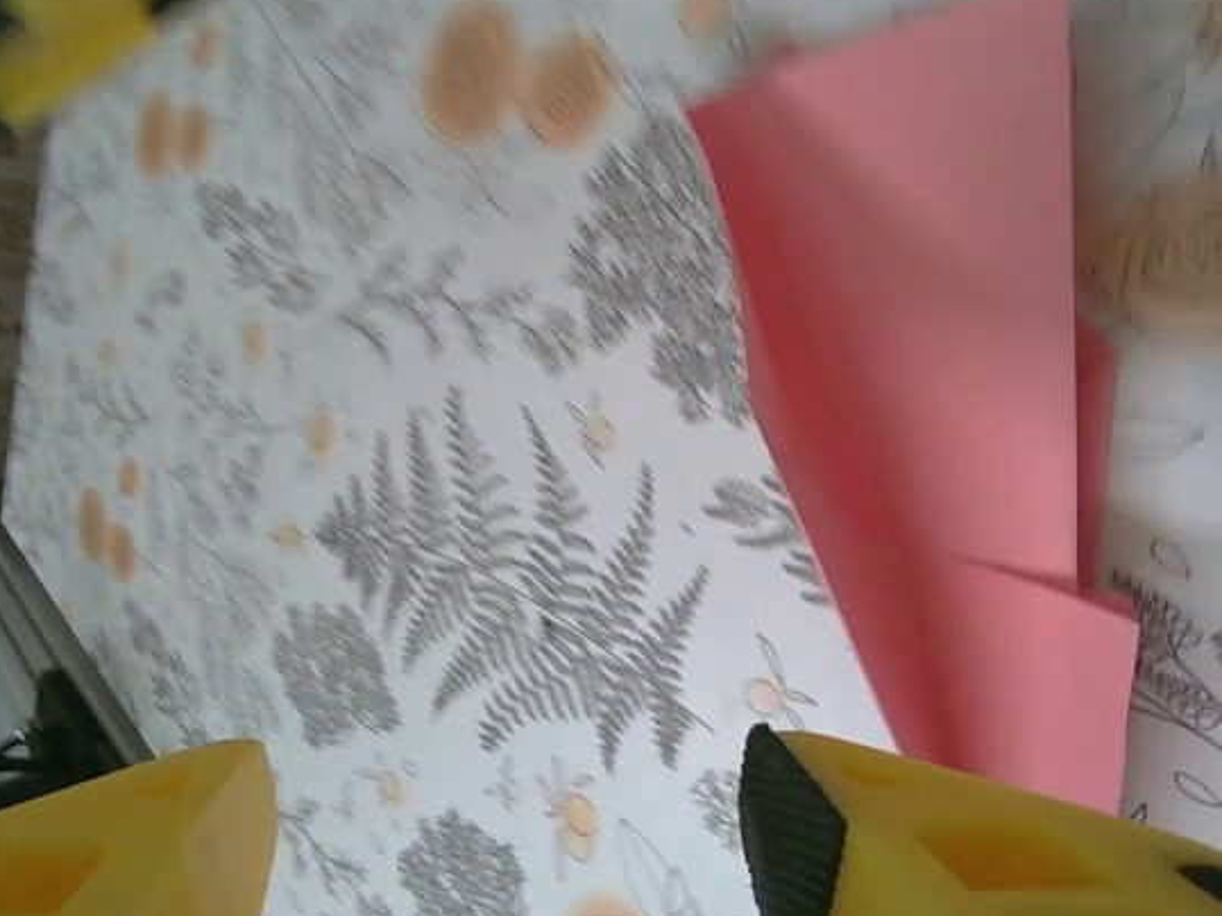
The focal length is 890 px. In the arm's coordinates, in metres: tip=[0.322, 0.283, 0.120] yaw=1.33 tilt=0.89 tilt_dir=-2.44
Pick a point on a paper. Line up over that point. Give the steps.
Paper: at (892, 166)
Where the gripper would land: (904, 632)
Gap right in the picture ≈ 0.000 m
Gap up in the picture ≈ 0.089 m
Picture right, in the arm's axes = (cos(yaw), sin(yaw)) = (cos(1.33), sin(1.33)) = (0.238, 0.971)
Picture up, in the arm's axes = (-sin(yaw), cos(yaw)) = (-0.971, 0.238)
Move = gap right × picture right + gap up × picture up = 0.000 × (0.238, 0.971) + 0.089 × (-0.971, 0.238) = (-0.086, 0.021) m
Goal = tip + move = (0.322, 0.283) + (-0.086, 0.021) = (0.236, 0.304) m
Distance to move = √((-0.086)² + 0.021²) = 0.089 m
Lined up before the move (within 0.02 m)? 0.089 ≥ 0.02, so no
